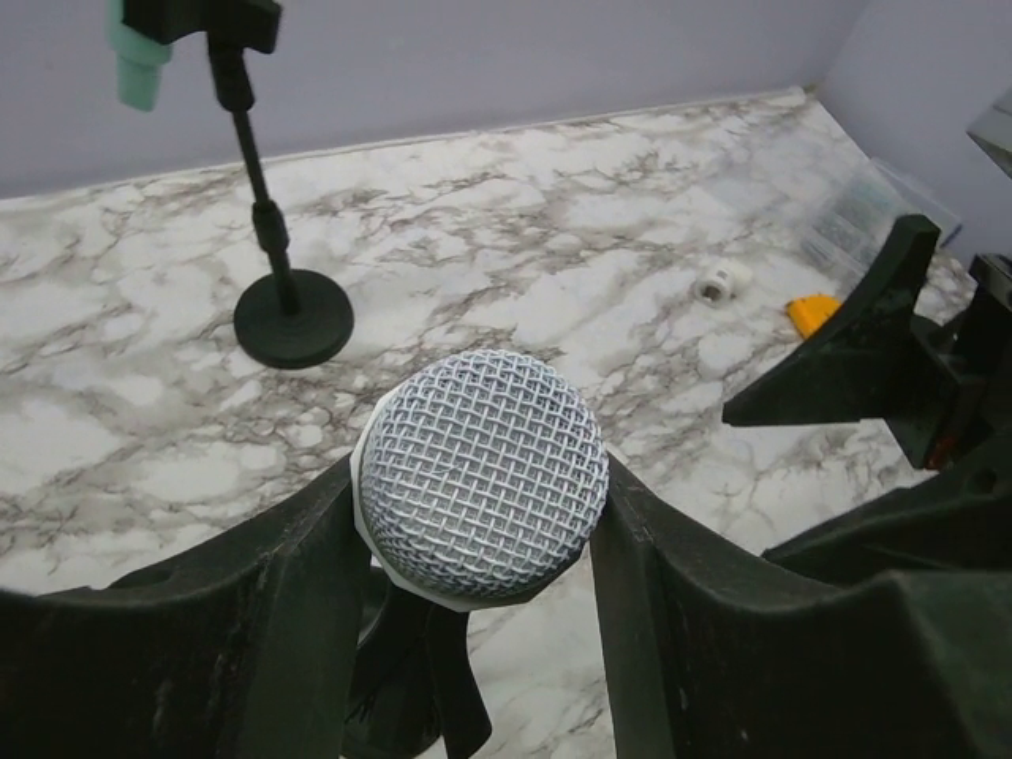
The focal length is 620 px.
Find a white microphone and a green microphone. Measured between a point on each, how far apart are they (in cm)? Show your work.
White microphone: pixel (479, 459), depth ~ 11.6 cm
Green microphone: pixel (143, 59), depth ~ 32.8 cm
Gap across the image ~ 26.9 cm
Depth gap = 32.8 - 11.6 = 21.2 cm
Straight-line distance = sqrt(gap across the image**2 + depth gap**2) = sqrt(26.9**2 + 21.2**2) = 34.2 cm
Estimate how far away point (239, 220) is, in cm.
64.7
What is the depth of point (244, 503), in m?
0.50
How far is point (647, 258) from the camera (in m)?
0.70
